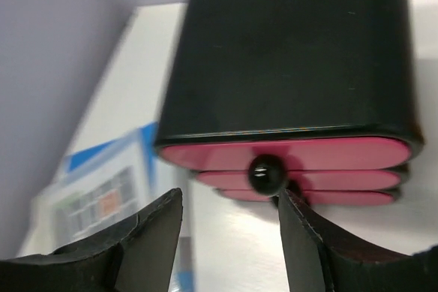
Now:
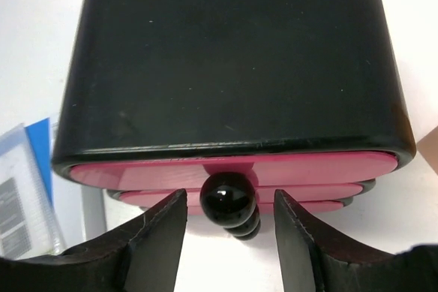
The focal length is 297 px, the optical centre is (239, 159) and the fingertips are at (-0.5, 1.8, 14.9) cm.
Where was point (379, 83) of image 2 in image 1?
[388, 82]
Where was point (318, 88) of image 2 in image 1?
[333, 87]
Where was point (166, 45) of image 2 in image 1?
[227, 63]
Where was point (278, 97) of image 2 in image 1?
[302, 96]
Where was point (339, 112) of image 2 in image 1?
[349, 106]
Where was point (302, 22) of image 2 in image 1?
[327, 37]
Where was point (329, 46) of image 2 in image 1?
[346, 54]
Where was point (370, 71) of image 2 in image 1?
[380, 72]
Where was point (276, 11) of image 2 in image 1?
[308, 30]
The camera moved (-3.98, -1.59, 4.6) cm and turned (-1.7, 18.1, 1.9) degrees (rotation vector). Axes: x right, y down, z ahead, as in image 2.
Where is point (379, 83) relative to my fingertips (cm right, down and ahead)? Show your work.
In image 1: (388, 82)
Lens distortion: small
With the camera's turn undone = (388, 82) rotated by (1.7, -18.1, -1.9) degrees = (282, 77)
Shift in x = 282 − 379 = -97 px
Pixels from centre = 282 − 239 = 43 px
Depth = (focal length × move right − pixels from centre × move ahead) ÷ shift = (297 × (-3.98) − 43 × 4.6) ÷ (-97) = (-1182.06 − 197.8) ÷ (-97) = -1379.86 ÷ (-97) = 14.2 cm
Right of the camera = (x − centre x) × depth ÷ focal length = (379 − 239) × 14.2 ÷ 297 = 6.7 cm
Down from the camera = (y − centre y) × depth ÷ focal length = (83 − 159) × 14.2 ÷ 297 = -3.6 cm
Offset = (right, down, depth) − fingertips = (6.7, -3.6, 14.2) − (-0.5, 1.8, 14.9) = (7.2, -5.4, -0.7) cm
Between the fingers? no
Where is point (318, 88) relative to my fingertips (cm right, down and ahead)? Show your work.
In image 1: (333, 87)
Lens distortion: small
With the camera's turn undone = (333, 87) rotated by (1.7, -18.1, -1.9) degrees = (234, 80)
Shift in x = 234 − 318 = -84 px
Pixels from centre = 234 − 239 = -5 px
Depth = (focal length × move right − pixels from centre × move ahead) ÷ shift = (297 × (-3.98) − (-5) × 4.6) ÷ (-84) = (-1182.06 − (-23)) ÷ (-84) = -1159.06 ÷ (-84) = 13.8 cm
Right of the camera = (x − centre x) × depth ÷ focal length = (318 − 239) × 13.8 ÷ 297 = 3.7 cm
Down from the camera = (y − centre y) × depth ÷ focal length = (88 − 159) × 13.8 ÷ 297 = -3.3 cm
Offset = (right, down, depth) − fingertips = (3.7, -3.3, 13.8) − (-0.5, 1.8, 14.9) = (4.2, -5.1, -1.1) cm
Between the fingers? no
